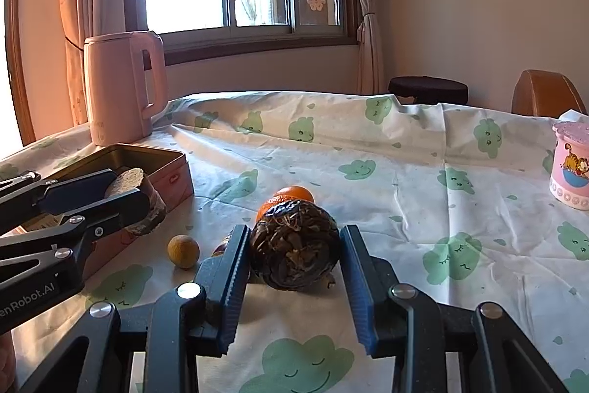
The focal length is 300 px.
To fit around the dark wrinkled round fruit, the fingers should spread 3.2 cm.
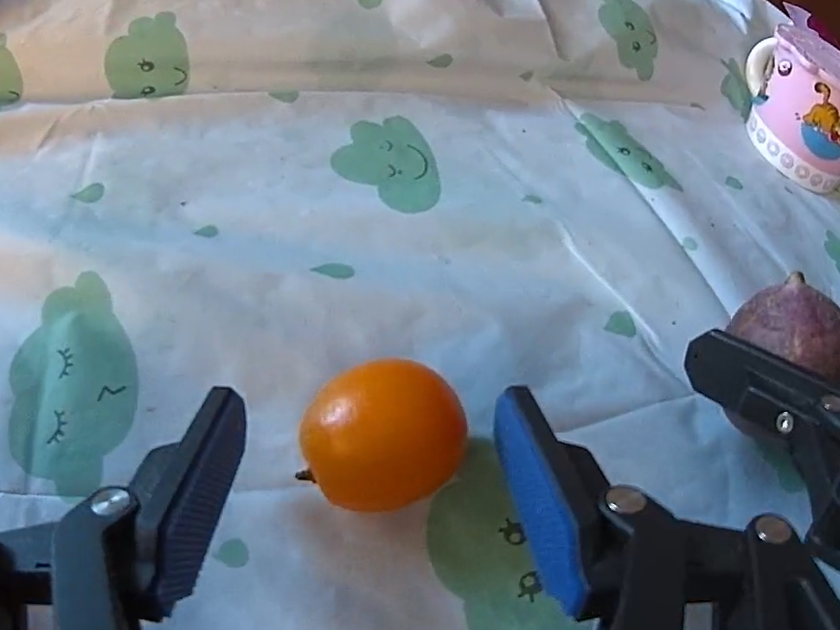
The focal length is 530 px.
To fit around the big orange located at x=382, y=434, the fingers should spread 3.7 cm.
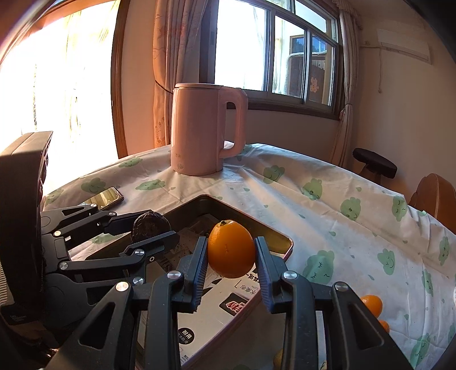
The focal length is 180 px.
To fit around the orange located at x=231, y=253, the fingers should spread 3.0 cm.
